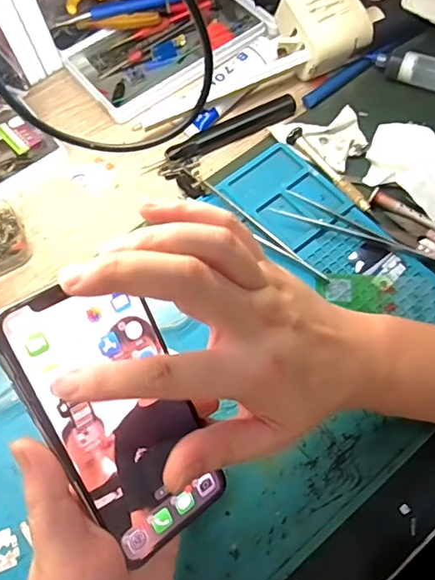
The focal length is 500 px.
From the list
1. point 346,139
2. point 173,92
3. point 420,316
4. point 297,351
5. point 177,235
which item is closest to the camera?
point 177,235

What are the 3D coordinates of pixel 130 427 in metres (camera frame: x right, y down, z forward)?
(-0.043, 0.068, 0.251)

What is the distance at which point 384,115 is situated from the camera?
44.9 centimetres

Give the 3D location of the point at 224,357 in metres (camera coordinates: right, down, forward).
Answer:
(0.003, 0.030, 0.226)

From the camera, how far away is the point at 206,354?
0.738 feet

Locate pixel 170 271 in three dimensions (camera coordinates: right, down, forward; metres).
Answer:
(-0.019, -0.008, 0.204)

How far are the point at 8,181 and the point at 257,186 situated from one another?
21.4 cm

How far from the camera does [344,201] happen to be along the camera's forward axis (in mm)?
408

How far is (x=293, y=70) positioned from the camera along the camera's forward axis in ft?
1.573

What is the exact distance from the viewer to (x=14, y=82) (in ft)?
1.564

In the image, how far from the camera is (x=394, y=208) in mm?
398

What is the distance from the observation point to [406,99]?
0.453 m

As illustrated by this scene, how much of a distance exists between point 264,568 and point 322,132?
0.344 m

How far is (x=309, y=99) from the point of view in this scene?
0.460 meters

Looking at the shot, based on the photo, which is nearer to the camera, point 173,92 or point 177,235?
point 177,235

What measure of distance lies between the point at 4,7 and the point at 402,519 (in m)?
0.489

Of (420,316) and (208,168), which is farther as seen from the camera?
(208,168)

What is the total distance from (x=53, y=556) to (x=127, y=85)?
16.23 inches

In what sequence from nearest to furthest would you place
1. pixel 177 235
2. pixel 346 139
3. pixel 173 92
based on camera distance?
pixel 177 235, pixel 346 139, pixel 173 92

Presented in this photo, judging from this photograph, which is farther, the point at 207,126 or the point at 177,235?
the point at 207,126

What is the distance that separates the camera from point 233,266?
0.224 meters

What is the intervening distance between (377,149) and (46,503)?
14.21 inches

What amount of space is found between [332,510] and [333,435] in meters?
0.046
